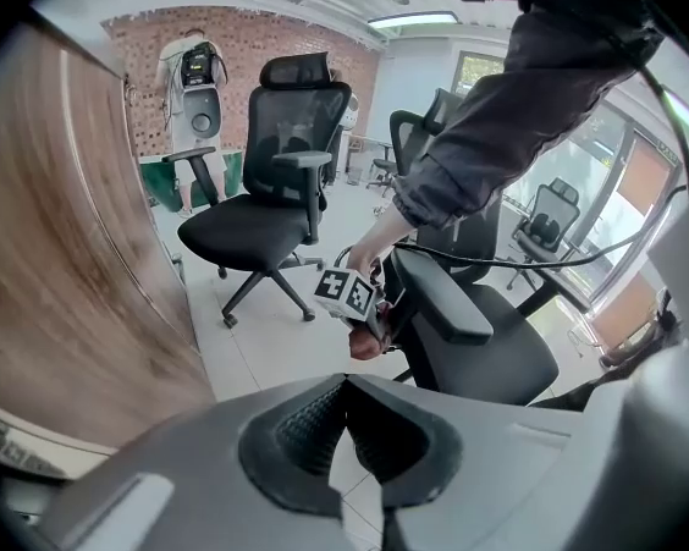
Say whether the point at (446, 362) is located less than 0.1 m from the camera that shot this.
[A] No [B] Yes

[A]

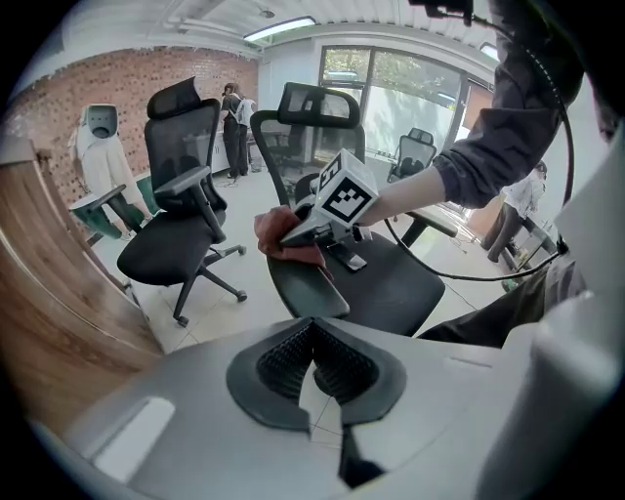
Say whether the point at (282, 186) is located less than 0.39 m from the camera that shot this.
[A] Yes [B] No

[B]

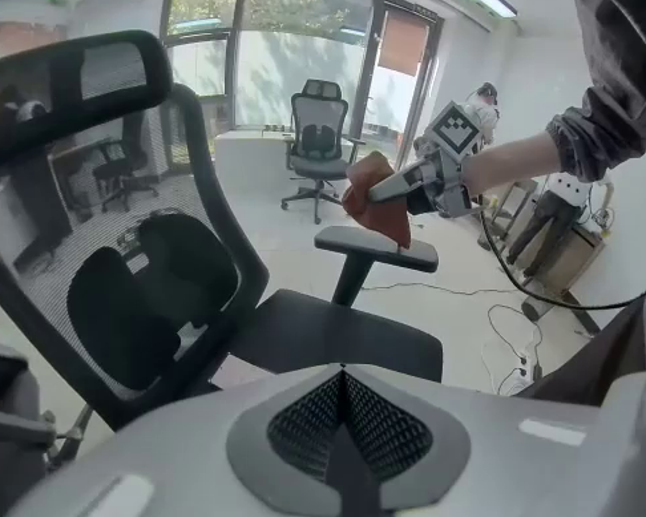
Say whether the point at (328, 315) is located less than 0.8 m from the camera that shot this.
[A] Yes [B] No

[A]

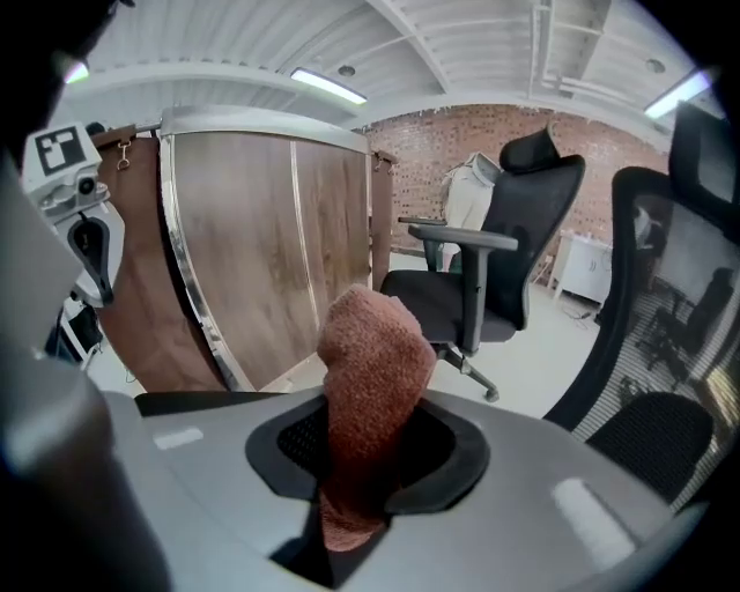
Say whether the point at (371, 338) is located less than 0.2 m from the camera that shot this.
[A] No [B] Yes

[B]

